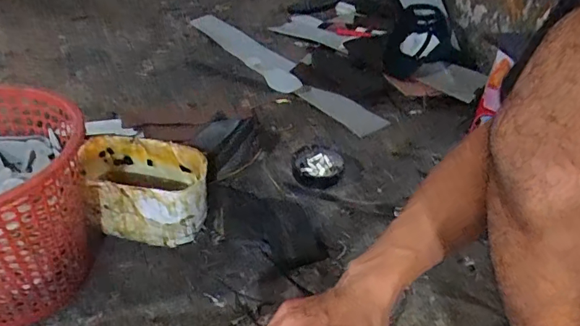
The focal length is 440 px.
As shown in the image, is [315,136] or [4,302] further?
[315,136]

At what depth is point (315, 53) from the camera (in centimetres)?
122.0

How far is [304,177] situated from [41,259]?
0.44 meters

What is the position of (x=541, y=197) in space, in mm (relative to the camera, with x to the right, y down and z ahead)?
(119, 16, 209)

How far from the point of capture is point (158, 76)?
109.0cm

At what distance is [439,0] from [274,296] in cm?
98.0

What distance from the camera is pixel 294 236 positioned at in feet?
2.34

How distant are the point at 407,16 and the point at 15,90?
988 millimetres

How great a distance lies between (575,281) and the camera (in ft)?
0.81

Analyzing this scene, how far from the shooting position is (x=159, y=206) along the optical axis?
2.060 ft

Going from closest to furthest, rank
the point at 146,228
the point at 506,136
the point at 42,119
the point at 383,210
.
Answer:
the point at 506,136 < the point at 42,119 < the point at 146,228 < the point at 383,210

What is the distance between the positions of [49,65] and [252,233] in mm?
890

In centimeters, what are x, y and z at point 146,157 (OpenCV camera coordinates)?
(-23.1, -0.9, 71.3)

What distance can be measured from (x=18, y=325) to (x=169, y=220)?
22.5 centimetres

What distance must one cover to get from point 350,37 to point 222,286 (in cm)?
85.4

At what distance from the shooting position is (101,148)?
721 millimetres

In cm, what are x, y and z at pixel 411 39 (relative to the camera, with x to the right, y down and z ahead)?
(32.4, -33.1, 118.2)

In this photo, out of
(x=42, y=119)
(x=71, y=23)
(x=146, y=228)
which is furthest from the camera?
(x=71, y=23)

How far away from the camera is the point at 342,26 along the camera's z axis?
1.35 meters

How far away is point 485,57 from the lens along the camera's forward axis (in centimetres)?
106.6

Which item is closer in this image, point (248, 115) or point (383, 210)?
point (383, 210)

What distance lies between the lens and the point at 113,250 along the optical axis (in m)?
0.67
